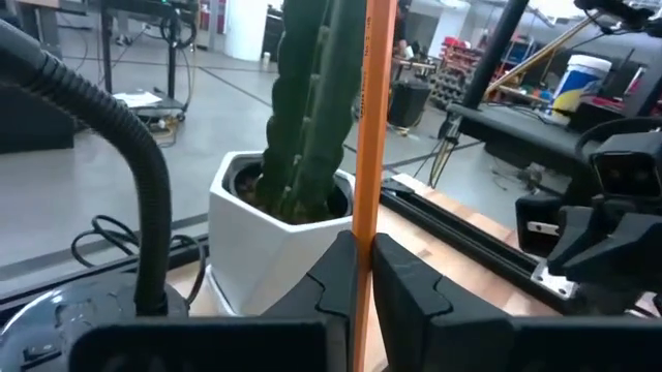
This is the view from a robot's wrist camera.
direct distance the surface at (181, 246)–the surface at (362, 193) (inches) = 13.2
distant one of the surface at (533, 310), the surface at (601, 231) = surface at (533, 310)
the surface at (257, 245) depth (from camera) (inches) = 10.5
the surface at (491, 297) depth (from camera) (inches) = 17.5
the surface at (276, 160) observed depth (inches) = 11.2
